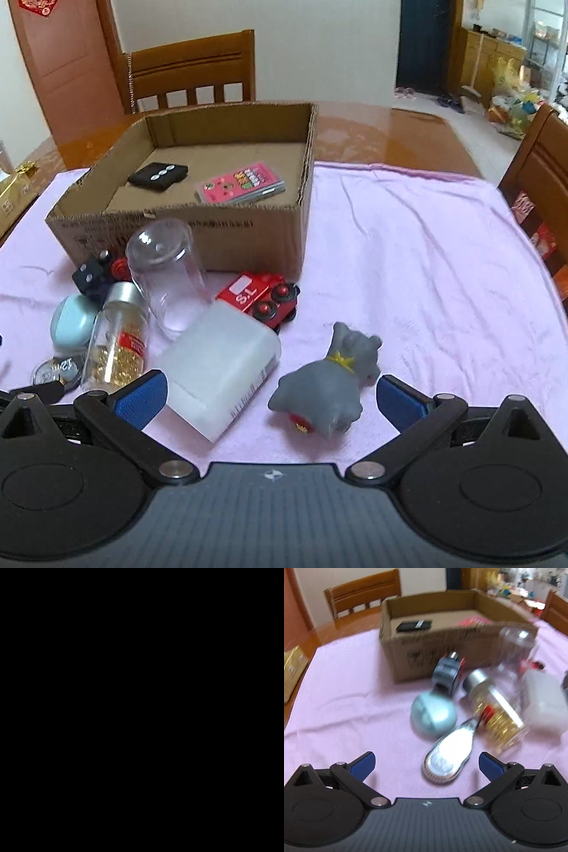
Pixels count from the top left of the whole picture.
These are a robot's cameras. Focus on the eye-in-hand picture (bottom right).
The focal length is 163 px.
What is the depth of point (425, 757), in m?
0.164
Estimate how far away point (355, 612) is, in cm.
48.3
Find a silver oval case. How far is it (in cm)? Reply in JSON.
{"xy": [447, 755], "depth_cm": 16.1}
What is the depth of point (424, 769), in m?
0.157
